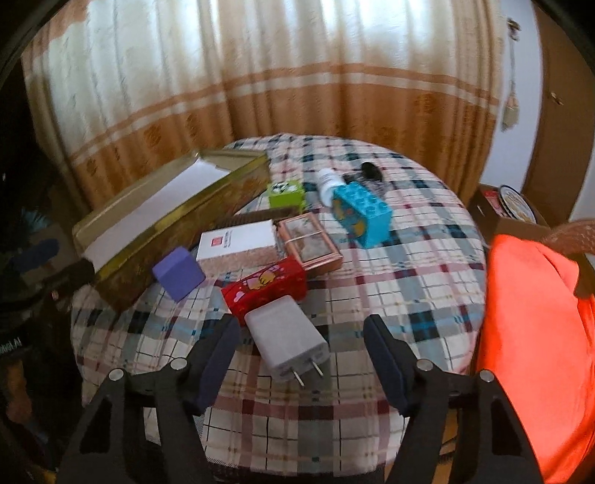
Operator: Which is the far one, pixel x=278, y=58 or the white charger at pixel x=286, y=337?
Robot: pixel x=278, y=58
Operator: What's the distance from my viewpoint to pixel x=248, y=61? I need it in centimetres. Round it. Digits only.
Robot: 51
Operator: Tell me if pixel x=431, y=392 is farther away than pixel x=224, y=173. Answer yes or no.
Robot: No.
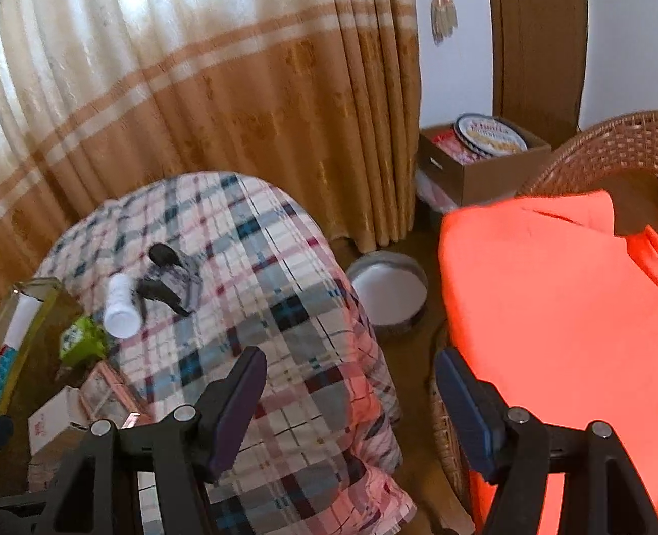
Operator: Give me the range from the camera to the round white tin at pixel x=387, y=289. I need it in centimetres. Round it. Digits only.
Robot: 91
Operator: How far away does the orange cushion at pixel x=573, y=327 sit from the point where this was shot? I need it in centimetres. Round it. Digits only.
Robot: 27
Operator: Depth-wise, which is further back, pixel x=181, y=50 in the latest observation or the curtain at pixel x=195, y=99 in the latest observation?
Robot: curtain at pixel x=195, y=99 in the latest observation
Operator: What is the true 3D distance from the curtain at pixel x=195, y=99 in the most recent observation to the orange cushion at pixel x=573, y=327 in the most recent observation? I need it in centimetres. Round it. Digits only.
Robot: 73
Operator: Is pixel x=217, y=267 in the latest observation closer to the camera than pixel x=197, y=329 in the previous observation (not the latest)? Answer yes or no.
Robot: No.
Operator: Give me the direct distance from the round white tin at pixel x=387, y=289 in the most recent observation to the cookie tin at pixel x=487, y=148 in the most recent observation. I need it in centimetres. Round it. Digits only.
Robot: 52
